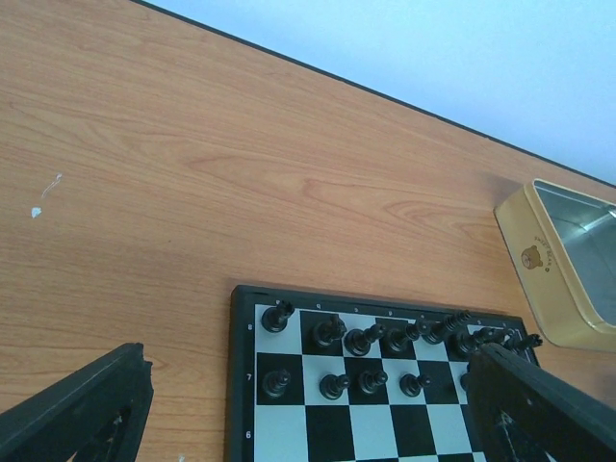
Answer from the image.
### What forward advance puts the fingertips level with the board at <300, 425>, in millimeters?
86 millimeters along the approach axis.

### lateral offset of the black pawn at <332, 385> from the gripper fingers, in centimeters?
It comes to 1.5 centimeters right.

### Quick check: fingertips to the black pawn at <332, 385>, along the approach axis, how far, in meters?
Approximately 0.104 meters.

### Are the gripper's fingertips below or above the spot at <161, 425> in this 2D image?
In the 2D image, the gripper's fingertips are above the spot at <161, 425>.

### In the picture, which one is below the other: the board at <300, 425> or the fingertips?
In the picture, the board at <300, 425> is below the fingertips.

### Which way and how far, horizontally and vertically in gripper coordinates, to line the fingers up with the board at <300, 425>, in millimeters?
It's 5 millimeters left and 131 millimeters down in the gripper's frame.

